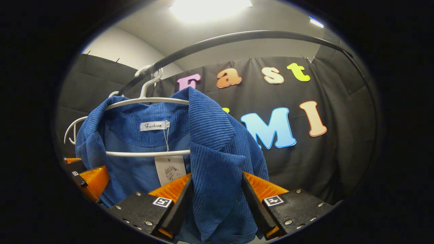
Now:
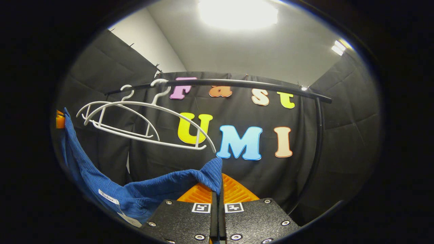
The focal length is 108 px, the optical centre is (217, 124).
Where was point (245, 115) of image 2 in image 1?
[264, 97]
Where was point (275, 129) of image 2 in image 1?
[301, 106]
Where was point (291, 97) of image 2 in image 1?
[302, 69]
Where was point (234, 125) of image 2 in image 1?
[255, 112]
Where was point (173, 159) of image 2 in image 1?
hidden
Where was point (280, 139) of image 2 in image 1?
[309, 115]
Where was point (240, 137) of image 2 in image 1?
[267, 124]
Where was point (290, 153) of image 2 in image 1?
[324, 129]
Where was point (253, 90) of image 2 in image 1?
[263, 71]
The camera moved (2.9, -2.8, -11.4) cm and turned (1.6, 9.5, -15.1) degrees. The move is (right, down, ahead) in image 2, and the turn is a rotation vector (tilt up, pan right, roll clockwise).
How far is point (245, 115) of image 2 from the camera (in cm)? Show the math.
In image 1: (264, 97)
Lens distortion: too large to triangulate
Depth ≈ 89.2 cm
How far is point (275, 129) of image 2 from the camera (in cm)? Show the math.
In image 1: (301, 106)
Lens distortion: too large to triangulate
Depth ≈ 80.4 cm
